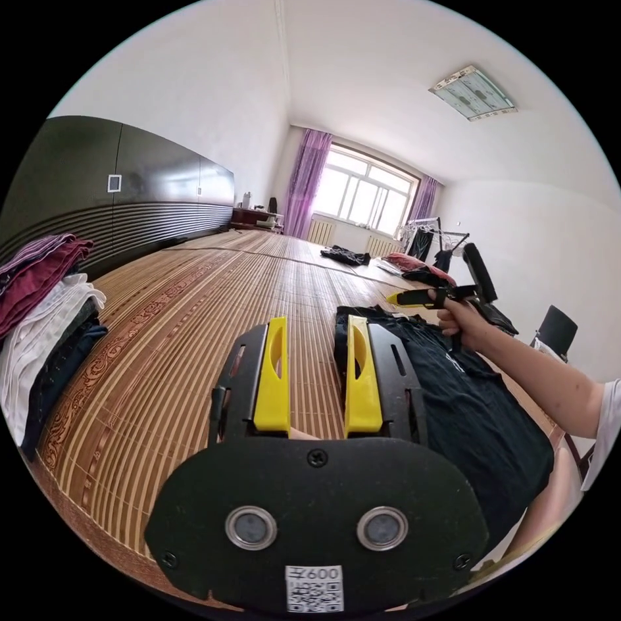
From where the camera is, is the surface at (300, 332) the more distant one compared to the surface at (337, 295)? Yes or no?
No
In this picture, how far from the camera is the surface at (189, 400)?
24.1 cm
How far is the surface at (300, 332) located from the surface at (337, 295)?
37.1 cm
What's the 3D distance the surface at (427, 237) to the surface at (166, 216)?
458.6 cm
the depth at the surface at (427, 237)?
352.7 cm
